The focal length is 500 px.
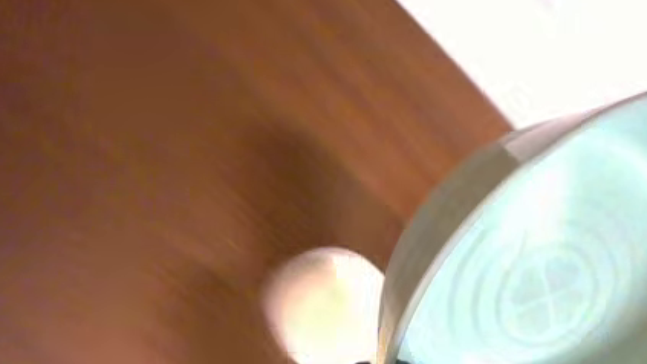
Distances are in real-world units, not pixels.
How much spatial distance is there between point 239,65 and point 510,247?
31.2cm

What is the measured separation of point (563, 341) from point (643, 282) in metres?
0.029

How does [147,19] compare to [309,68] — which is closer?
[147,19]

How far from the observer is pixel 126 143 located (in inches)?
14.35

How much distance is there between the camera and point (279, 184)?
393 mm

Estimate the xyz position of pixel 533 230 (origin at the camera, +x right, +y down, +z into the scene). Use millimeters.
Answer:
(54, 12, 122)

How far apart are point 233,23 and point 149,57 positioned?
67 millimetres

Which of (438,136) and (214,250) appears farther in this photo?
(438,136)

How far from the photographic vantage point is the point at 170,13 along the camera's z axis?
0.385m

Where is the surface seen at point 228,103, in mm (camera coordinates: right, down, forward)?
(-70, -58, 389)

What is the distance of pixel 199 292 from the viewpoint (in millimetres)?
366

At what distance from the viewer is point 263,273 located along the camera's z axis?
38.1 cm

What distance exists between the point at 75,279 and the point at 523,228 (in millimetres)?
312

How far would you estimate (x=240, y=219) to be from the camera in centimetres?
38.1

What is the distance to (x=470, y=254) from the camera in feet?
0.398

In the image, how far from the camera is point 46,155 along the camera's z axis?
1.145 feet

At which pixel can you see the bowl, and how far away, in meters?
[630,288], 0.131 meters

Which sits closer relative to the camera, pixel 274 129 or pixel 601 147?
pixel 601 147
